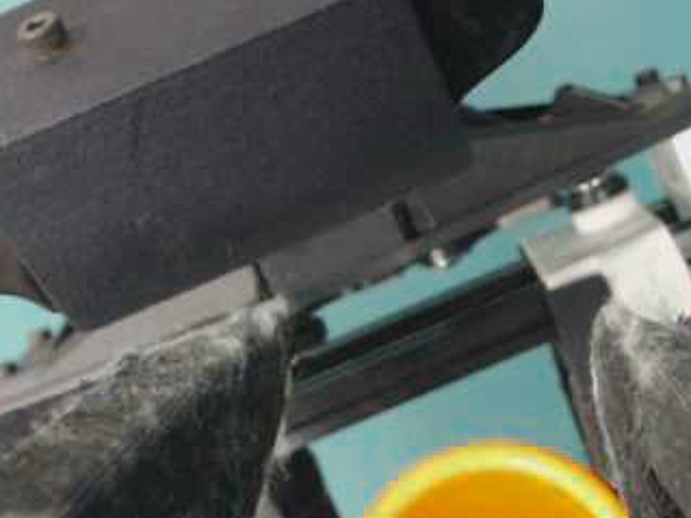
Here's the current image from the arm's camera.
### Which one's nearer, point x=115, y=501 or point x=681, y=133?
point x=115, y=501

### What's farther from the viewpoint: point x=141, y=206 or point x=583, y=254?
point x=583, y=254

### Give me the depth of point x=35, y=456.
roughly 10.5 cm

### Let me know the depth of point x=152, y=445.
roughly 11.4 cm

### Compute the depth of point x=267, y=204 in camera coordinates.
roughly 18.3 cm

